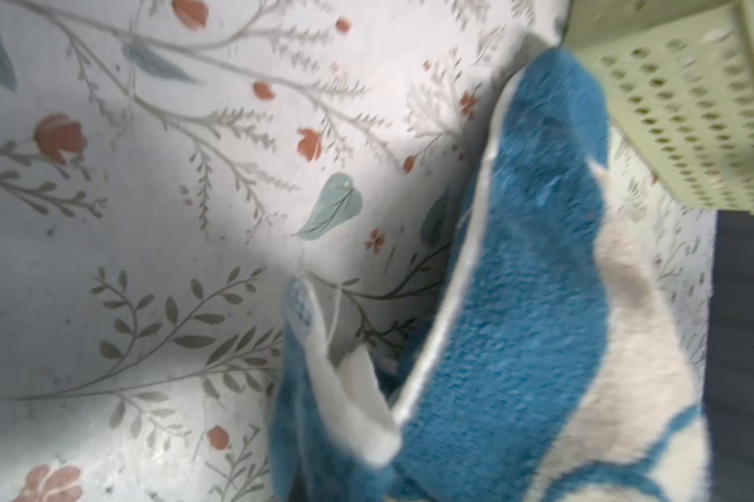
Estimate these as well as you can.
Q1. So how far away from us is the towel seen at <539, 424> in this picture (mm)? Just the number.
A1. 122

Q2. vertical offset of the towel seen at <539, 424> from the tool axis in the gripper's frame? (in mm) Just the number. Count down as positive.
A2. +23

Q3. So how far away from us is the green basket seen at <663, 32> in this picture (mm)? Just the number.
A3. 187

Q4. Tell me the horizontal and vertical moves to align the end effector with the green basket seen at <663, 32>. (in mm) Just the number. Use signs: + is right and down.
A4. (+176, -90)

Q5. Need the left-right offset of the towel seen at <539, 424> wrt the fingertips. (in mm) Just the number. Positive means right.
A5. +72

